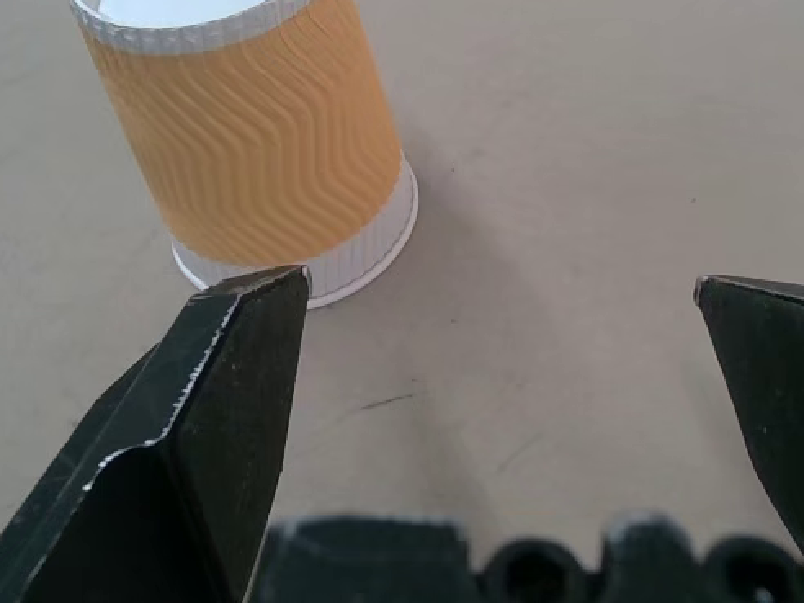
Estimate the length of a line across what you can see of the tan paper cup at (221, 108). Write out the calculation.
Actual size ≈ 5.9 cm
Edges: (131, 143), (369, 52)
Size in the image = √((369 − 131)² + (143 − 52)²) = 255 px
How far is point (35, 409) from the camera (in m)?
0.17
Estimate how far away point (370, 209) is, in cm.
17.4
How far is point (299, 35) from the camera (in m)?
0.14
